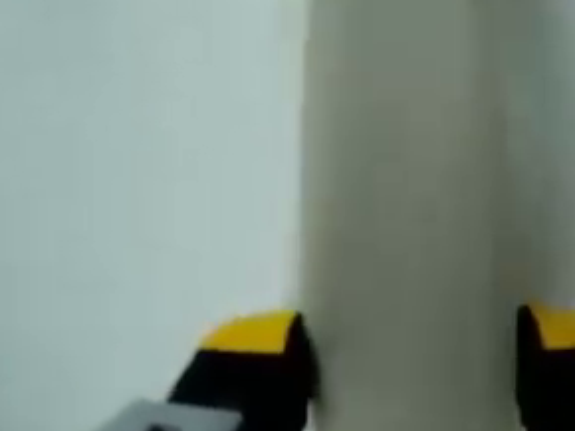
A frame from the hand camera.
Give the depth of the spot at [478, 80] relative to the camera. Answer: 10.3 cm
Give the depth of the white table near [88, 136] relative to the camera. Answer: 17.0 cm
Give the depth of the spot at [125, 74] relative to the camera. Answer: 16.5 cm
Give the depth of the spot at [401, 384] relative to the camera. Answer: 9.9 cm
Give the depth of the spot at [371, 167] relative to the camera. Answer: 10.6 cm
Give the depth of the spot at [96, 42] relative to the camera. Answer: 17.4 cm
